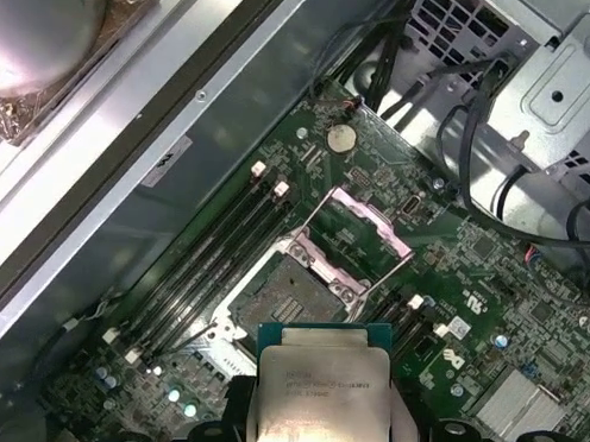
Prompt: What depth does the camera see the cover located at (384, 229) at in cm?
Response: 32.4 cm

Prompt: How distant is the cover located at (384, 229) from point (361, 277) in cm?
Response: 3.6 cm

Prompt: In the actual world, point (306, 29) is how far from point (270, 108) in cm?
Response: 6.6 cm

Prompt: depth of point (550, 260)
Answer in cm.
Response: 33.2 cm

Prompt: please estimate depth for point (149, 313)
Answer in cm.
Response: 32.1 cm

